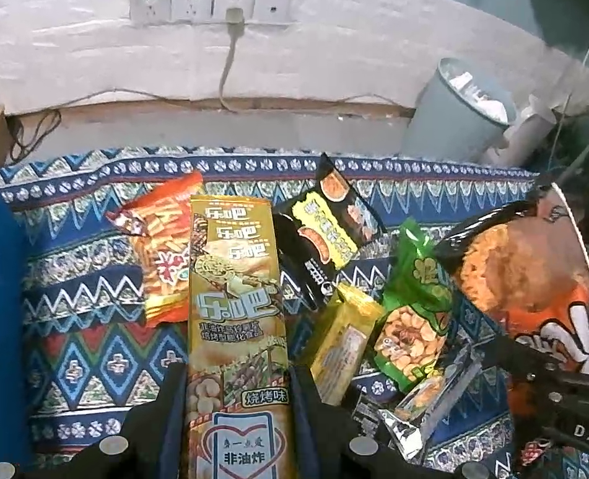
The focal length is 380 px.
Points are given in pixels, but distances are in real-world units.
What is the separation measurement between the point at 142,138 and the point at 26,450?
2.545 feet

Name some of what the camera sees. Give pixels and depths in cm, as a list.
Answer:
- orange-red bag [163,254]: 23.2 cm
- grey bin [461,112]: 77.8 cm
- long yellow snack pack [238,329]: 11.6 cm
- patterned tablecloth [88,354]: 22.1 cm
- small yellow pack [344,347]: 26.0 cm
- black-yellow bag [325,236]: 29.8 cm

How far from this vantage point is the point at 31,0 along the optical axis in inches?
20.28

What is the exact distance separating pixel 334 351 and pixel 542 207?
6.63 inches

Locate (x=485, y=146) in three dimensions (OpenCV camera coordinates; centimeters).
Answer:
(48.7, -23.9, 85.7)

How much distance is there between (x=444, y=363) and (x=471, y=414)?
0.221 feet

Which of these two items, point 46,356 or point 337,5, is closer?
point 46,356

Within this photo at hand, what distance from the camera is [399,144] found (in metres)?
1.041

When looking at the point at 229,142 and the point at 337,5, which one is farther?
the point at 229,142

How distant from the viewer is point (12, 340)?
0.201 metres

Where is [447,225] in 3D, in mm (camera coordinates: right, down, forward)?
(168, -18, 394)

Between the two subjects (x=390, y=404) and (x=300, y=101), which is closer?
(x=390, y=404)

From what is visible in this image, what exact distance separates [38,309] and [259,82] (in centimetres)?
79.8

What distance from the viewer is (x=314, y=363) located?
24.8 cm

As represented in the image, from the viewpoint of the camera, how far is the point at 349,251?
306mm

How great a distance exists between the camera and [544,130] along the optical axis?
995 mm

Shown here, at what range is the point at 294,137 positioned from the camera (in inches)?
36.91

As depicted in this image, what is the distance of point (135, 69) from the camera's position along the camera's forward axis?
0.760 m
